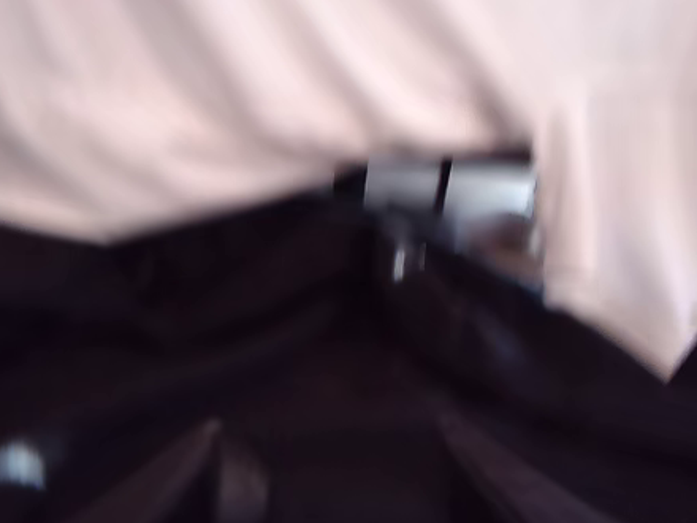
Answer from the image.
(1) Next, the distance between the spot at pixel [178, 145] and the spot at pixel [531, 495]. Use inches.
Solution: 13.5 in.
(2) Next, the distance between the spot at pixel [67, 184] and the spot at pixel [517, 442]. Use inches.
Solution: 11.3 in.
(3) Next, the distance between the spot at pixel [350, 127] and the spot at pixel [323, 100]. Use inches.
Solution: 0.8 in.
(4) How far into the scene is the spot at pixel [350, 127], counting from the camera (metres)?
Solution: 0.403 m.
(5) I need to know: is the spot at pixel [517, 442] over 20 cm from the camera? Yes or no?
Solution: Yes.
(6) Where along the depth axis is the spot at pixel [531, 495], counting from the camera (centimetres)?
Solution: 9.9 cm.
